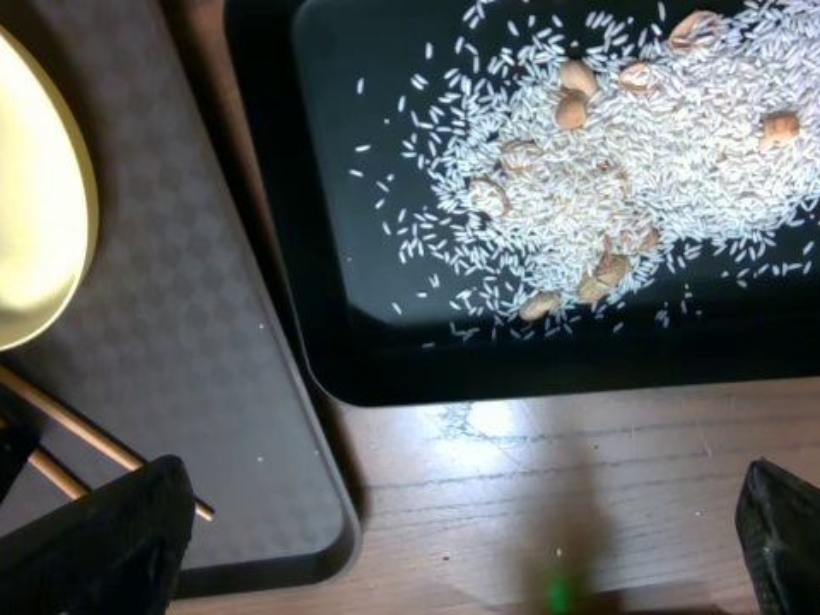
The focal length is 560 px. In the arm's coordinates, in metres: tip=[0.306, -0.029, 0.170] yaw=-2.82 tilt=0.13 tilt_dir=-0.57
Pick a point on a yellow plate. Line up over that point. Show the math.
Yellow plate: at (5, 173)
Going straight down, the gripper lands at: (489, 256)
Offset right in the picture ≈ -0.242 m
Offset up in the picture ≈ 0.035 m
Picture right, in the arm's axes = (cos(yaw), sin(yaw)) = (cos(-2.82), sin(-2.82)) = (-0.949, -0.316)
Picture up, in the arm's axes = (-sin(yaw), cos(yaw)) = (0.316, -0.949)
Move = offset right × picture right + offset up × picture up = -0.242 × (-0.949, -0.316) + 0.035 × (0.316, -0.949) = (0.241, 0.043) m
Target = tip + move = (0.306, -0.029) + (0.241, 0.043) = (0.547, 0.014) m
Distance to move = √(0.241² + 0.043²) = 0.245 m
Lined up to begin with (within 0.02 m)? 0.245 ≥ 0.02, so no
